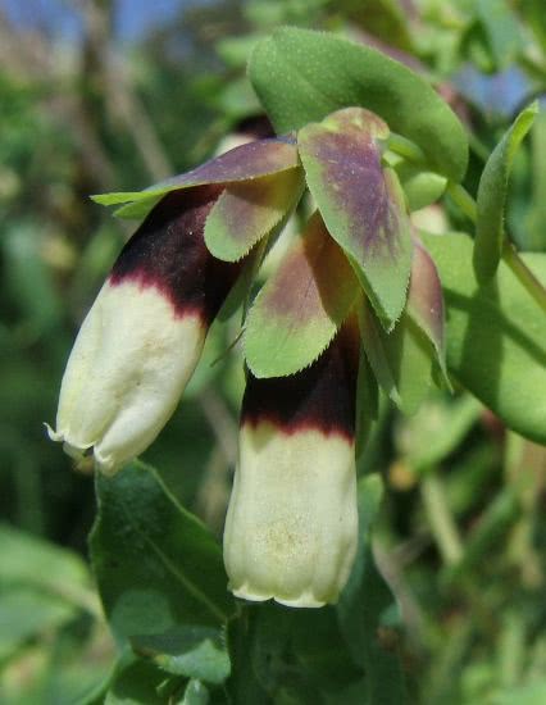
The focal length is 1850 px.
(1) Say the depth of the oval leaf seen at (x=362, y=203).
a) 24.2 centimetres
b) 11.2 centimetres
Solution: b
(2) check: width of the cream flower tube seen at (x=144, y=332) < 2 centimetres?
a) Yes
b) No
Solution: a
